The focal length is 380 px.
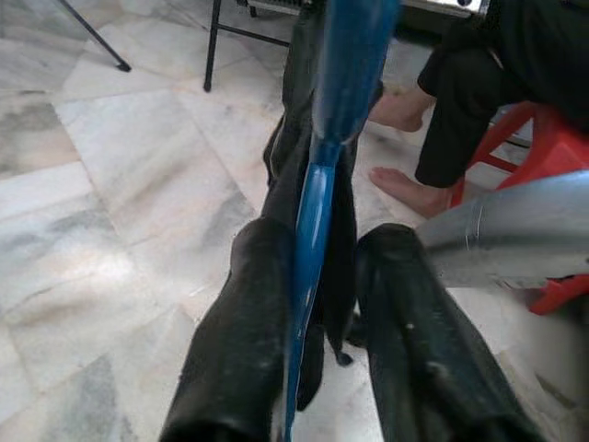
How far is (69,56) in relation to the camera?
1122 mm

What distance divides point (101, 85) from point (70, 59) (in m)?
0.15

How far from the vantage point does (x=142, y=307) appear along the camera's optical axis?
80.0 cm

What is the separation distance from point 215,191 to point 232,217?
88mm

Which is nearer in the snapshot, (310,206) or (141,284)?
(310,206)

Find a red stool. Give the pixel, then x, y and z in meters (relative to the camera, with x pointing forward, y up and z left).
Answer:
[550,153], at (0.634, 0.115, -0.430)

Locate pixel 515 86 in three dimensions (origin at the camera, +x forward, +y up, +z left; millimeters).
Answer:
(652, 236, -381)

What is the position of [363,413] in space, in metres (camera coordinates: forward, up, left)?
(0.781, -0.404, -0.137)

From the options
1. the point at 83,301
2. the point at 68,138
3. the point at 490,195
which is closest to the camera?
the point at 490,195

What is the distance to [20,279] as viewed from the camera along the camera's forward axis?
31.38 inches

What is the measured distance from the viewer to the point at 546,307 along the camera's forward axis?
36.98 inches

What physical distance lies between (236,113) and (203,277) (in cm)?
50.7

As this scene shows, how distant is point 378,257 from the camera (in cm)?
8.2

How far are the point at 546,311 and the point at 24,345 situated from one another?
1.19 meters

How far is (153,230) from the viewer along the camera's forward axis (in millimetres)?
888

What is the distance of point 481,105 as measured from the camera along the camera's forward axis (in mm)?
694

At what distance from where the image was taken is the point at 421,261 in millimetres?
78

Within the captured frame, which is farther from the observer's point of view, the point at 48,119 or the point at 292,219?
the point at 48,119
